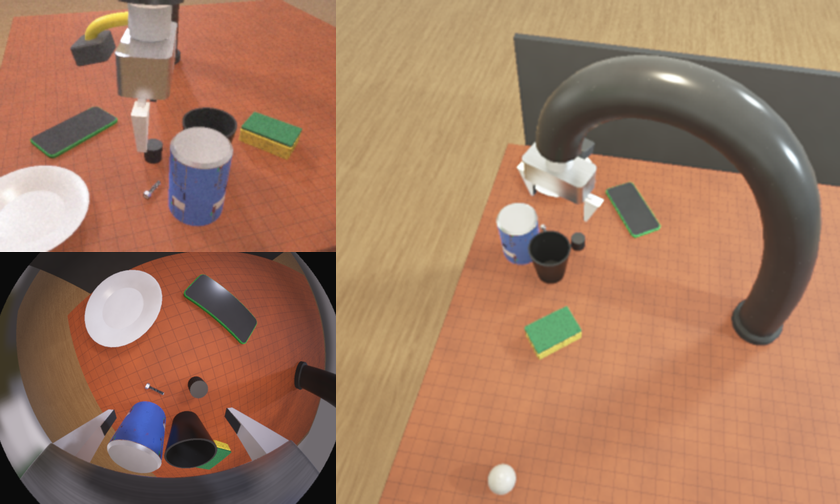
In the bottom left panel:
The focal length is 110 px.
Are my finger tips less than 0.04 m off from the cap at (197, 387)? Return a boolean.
False

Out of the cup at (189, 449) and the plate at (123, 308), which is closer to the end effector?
cup

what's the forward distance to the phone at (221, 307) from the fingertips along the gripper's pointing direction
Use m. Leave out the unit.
0.092

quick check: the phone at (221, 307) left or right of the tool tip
right

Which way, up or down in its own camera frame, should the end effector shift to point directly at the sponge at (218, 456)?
down

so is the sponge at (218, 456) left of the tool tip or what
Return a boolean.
False

